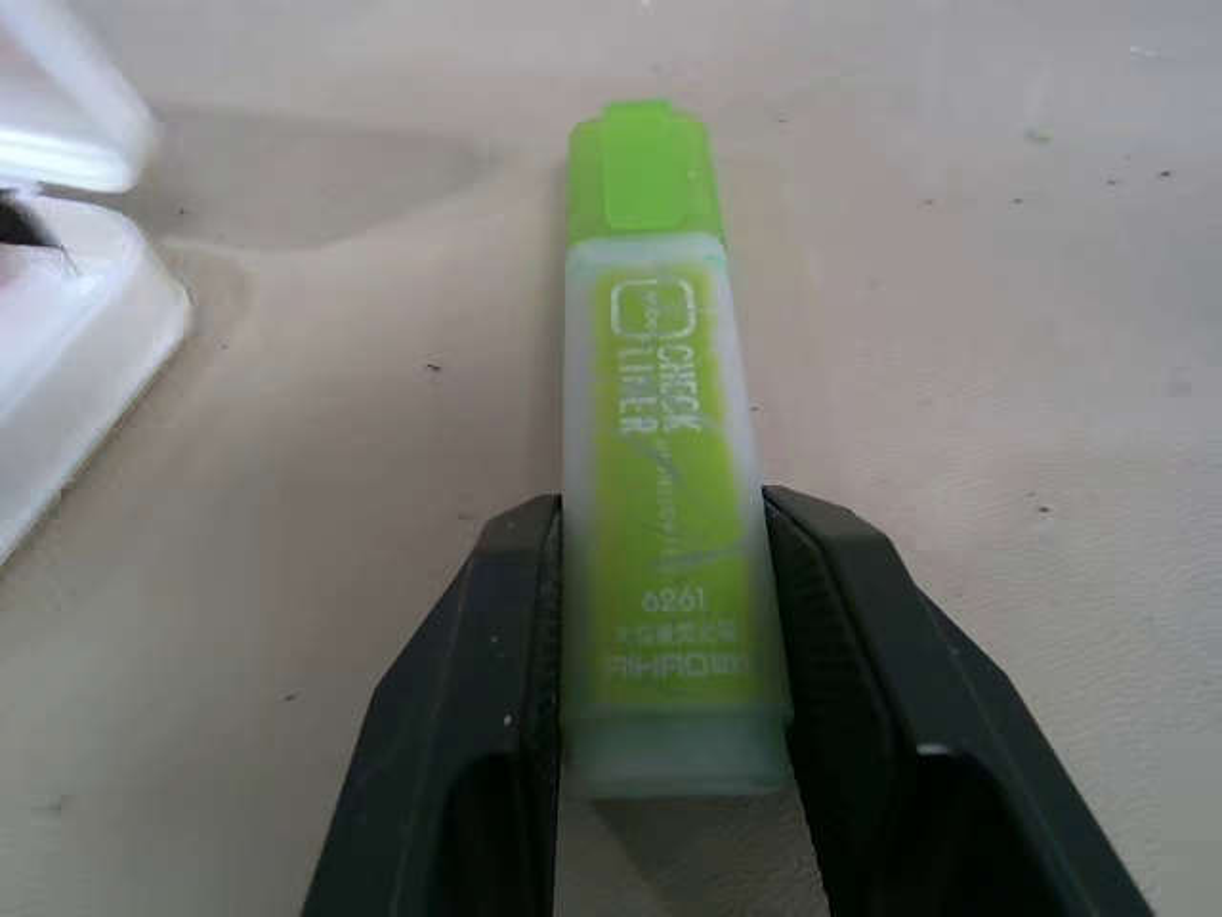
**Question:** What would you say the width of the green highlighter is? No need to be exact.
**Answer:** I'd say 2 centimeters.

